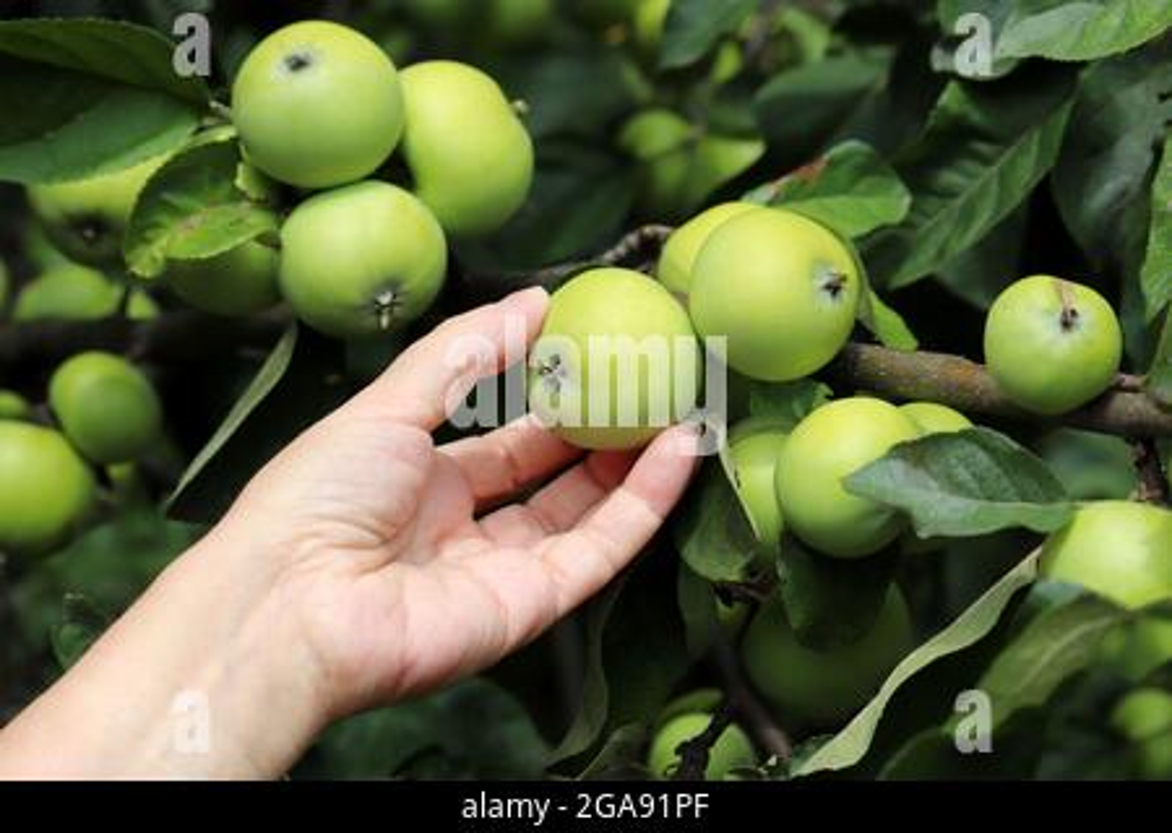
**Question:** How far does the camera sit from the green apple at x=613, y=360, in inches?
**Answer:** 37.9 inches

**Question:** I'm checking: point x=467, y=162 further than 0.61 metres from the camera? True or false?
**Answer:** true

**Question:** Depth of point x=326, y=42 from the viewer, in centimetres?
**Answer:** 100.7 centimetres

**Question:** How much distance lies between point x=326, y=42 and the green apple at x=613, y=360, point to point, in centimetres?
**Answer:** 15.3 centimetres

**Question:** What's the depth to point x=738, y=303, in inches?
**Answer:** 37.9 inches

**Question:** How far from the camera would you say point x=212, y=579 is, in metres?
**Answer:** 0.965 metres

